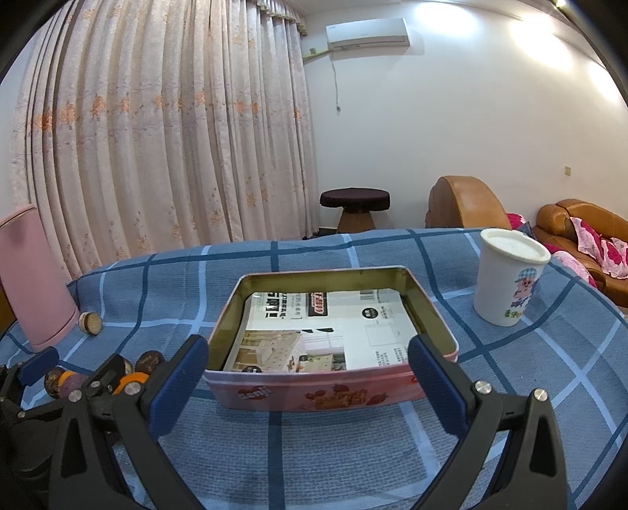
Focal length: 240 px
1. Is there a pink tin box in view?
yes
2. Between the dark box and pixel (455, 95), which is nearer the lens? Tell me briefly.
I can't see the dark box here.
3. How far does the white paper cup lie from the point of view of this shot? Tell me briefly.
The estimated depth of the white paper cup from the camera is 7.4 in.
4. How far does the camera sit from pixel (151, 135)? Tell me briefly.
From the lens, pixel (151, 135) is about 34.1 in away.
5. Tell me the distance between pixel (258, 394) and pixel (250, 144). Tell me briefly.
The actual distance between pixel (258, 394) and pixel (250, 144) is close to 67.1 in.
